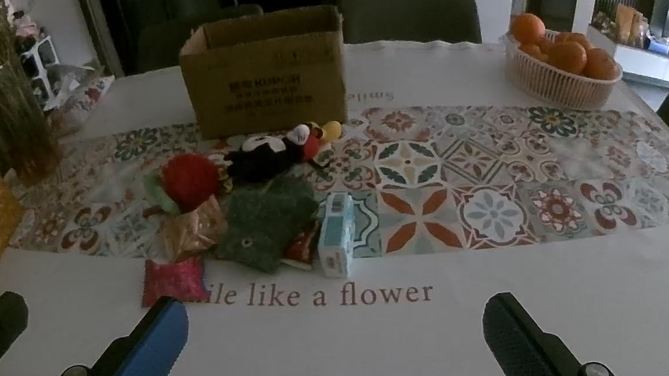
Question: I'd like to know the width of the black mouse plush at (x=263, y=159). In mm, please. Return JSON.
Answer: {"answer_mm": 52}

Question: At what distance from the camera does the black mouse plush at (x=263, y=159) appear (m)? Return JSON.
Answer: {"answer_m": 0.428}

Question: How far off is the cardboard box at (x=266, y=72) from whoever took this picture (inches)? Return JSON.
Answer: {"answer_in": 18.7}

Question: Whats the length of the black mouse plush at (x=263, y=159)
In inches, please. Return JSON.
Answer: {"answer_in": 3.9}

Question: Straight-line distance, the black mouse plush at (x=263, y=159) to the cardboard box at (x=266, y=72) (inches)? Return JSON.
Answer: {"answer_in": 5.4}

